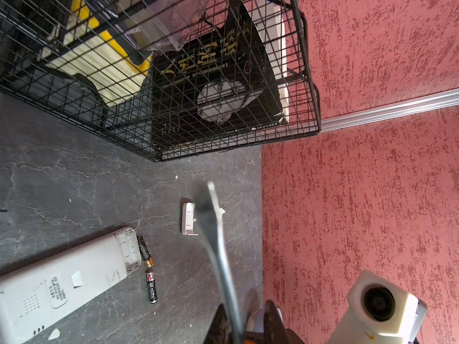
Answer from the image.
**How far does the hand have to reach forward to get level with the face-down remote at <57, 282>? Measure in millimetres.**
Approx. 83 mm

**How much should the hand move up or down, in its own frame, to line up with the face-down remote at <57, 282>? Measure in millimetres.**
73 mm down

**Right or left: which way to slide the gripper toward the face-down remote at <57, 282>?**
Left

